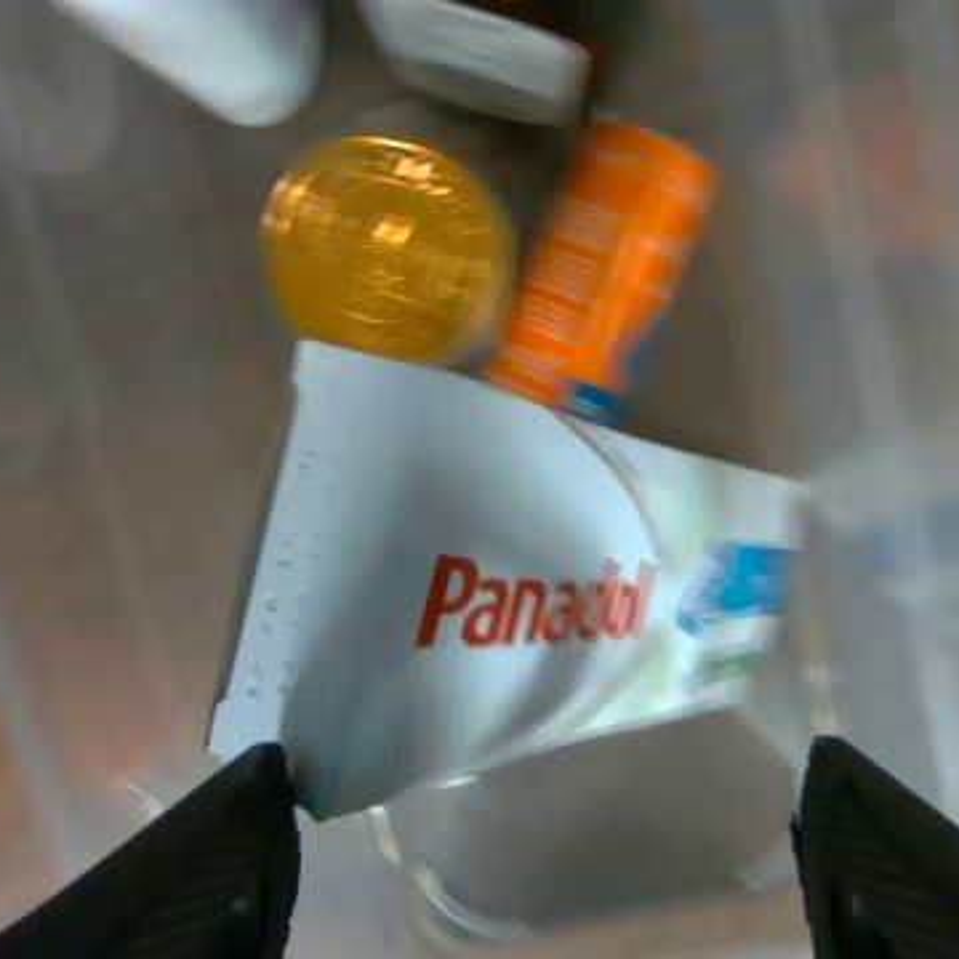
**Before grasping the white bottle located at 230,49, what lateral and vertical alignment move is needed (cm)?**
Left 5.8 cm, up 7.4 cm.

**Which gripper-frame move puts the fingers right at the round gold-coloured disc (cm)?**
Left 2.8 cm, up 4.5 cm, forward 7.8 cm.

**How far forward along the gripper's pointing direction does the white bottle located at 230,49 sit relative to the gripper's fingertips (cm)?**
About 10.1 cm.

